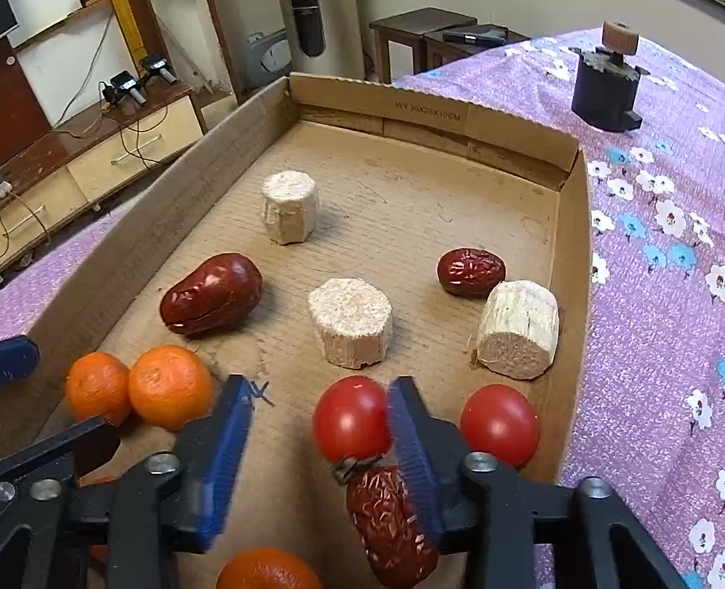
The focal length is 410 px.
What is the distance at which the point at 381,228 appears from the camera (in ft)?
0.694

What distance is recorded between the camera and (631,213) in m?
0.223

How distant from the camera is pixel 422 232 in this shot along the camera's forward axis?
0.687ft

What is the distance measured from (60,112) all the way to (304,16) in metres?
1.236

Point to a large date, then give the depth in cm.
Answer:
(211, 292), 15.7 cm

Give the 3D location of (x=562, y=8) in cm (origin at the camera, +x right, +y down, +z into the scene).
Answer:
(70.9, -94.0, 98.9)

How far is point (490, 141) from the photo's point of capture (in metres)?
0.232

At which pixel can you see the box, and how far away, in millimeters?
(573, 223), 192 millimeters

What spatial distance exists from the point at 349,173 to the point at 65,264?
0.653 ft

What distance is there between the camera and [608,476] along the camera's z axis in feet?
0.442

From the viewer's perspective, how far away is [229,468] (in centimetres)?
8.6

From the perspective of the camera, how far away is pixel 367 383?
0.134 m

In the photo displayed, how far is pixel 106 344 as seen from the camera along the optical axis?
17.2 centimetres

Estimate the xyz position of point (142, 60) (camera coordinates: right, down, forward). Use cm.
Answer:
(-96.0, -105.4, 139.4)

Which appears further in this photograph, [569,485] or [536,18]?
[536,18]

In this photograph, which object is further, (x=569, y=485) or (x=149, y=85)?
(x=149, y=85)

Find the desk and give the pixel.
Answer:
(702, 342)

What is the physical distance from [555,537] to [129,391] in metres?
0.150

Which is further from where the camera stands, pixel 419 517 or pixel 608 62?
pixel 608 62

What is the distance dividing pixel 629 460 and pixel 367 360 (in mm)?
126

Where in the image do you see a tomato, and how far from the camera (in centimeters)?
(350, 420), 12.4 centimeters
